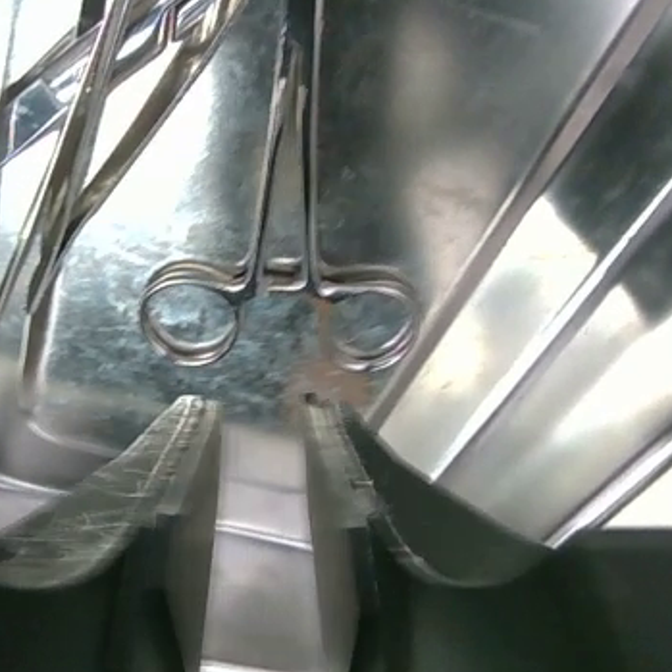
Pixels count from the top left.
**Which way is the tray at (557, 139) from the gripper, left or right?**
Right

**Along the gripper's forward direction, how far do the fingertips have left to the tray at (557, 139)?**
37 mm

